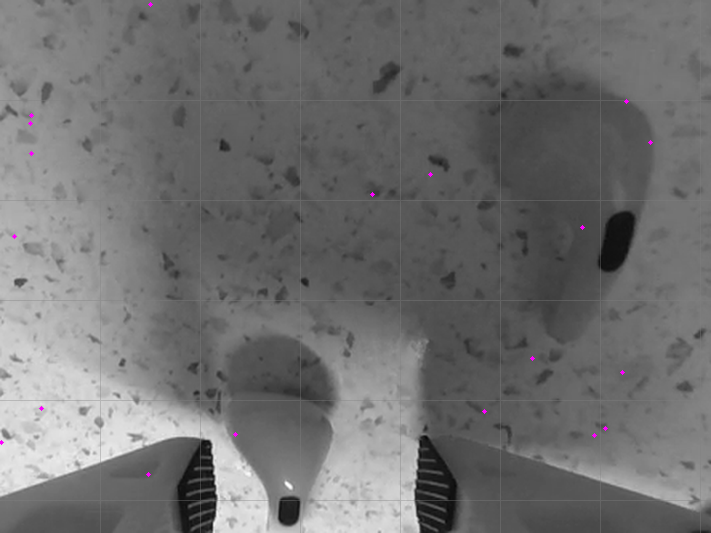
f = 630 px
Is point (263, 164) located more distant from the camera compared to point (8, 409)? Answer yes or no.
no

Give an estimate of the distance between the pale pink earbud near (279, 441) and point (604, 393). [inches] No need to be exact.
2

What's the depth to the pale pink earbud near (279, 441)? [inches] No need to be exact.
4

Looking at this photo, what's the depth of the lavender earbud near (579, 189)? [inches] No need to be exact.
3

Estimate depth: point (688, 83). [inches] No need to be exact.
3

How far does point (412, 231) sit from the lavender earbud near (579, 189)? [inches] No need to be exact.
1

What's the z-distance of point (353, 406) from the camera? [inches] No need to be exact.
4

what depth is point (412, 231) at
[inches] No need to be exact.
3

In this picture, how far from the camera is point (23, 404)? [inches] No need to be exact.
4

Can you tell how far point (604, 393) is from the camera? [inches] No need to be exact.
4

